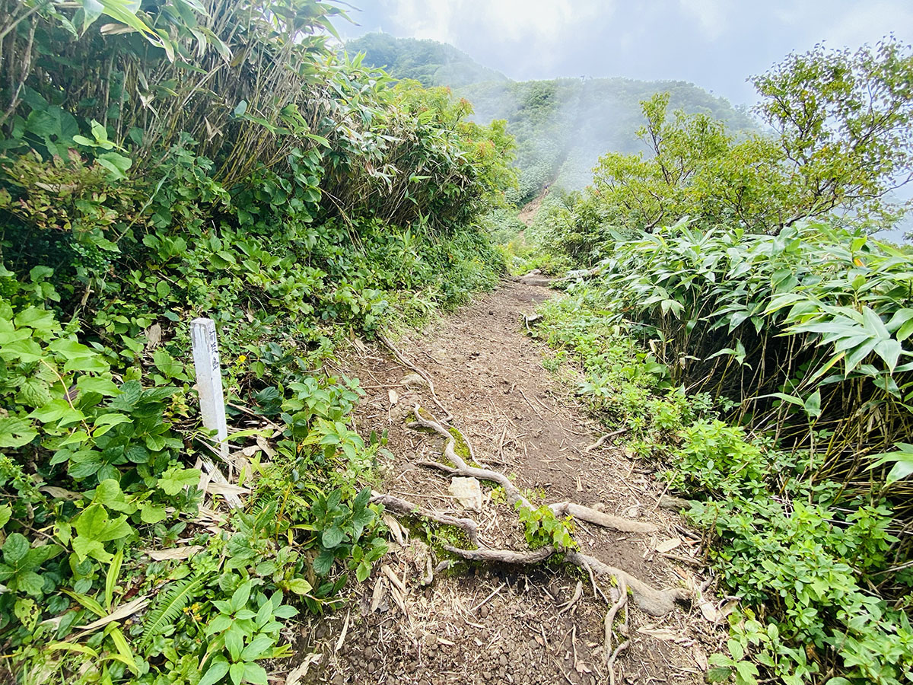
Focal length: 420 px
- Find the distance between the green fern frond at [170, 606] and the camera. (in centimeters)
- 87 centimeters.
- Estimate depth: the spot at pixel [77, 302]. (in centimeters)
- 119 centimeters.
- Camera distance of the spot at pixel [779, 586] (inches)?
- 48 inches.
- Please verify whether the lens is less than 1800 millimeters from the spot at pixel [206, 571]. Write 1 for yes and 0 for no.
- 1
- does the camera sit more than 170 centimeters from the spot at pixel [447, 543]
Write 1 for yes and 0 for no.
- 0
